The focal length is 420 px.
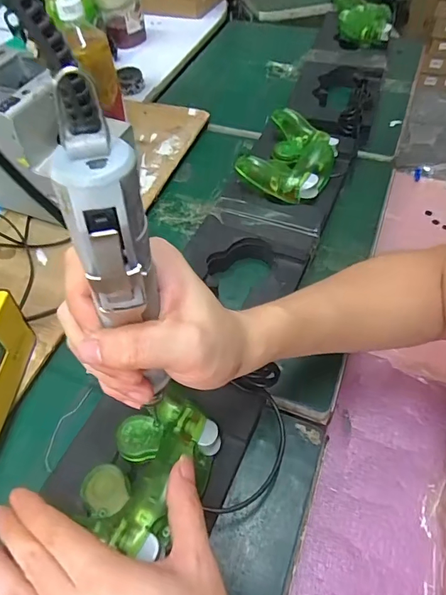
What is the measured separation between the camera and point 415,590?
381 millimetres

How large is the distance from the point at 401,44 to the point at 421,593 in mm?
837

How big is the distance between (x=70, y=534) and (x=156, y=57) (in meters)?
0.912

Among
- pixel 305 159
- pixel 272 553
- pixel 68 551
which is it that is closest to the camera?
pixel 68 551

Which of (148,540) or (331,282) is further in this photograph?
(331,282)

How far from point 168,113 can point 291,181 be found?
289 millimetres

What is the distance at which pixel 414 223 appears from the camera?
67.9 centimetres

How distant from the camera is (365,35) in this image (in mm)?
746

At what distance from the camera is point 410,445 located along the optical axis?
1.513 feet

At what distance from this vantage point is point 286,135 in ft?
1.905

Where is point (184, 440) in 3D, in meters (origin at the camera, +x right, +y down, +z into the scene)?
(-0.029, 0.108, 0.316)

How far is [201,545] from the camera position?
0.798ft

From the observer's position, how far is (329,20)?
2.943ft

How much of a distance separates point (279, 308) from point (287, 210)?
0.238 meters

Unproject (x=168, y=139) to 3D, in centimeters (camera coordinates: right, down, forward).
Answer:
(-8.3, -23.5, 62.4)

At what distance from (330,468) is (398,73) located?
0.661 meters

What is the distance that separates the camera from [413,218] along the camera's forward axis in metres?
0.682

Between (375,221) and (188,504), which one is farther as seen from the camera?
(375,221)

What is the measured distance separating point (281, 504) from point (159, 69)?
886 mm

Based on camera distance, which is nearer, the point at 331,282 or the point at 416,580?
the point at 331,282

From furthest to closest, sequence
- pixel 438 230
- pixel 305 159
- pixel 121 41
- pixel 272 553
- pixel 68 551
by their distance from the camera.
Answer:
pixel 121 41 > pixel 438 230 > pixel 305 159 > pixel 272 553 > pixel 68 551

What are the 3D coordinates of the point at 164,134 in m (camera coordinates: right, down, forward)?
(-0.088, -0.242, 0.626)

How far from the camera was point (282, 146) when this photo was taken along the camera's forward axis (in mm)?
561
